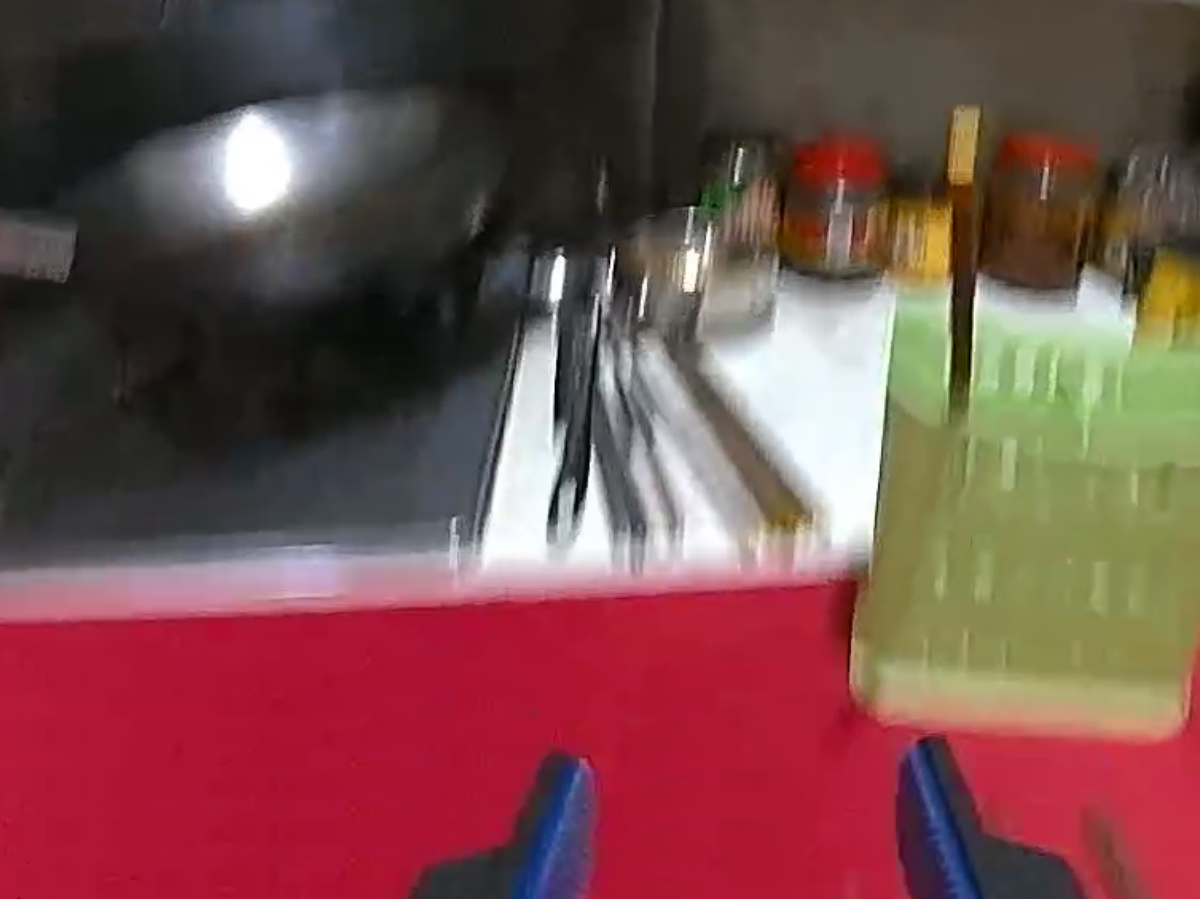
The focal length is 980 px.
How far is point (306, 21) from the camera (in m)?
0.635
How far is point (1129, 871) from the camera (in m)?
0.307
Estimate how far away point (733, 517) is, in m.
0.488
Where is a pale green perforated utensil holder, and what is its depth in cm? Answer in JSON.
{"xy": [1057, 542], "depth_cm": 32.9}
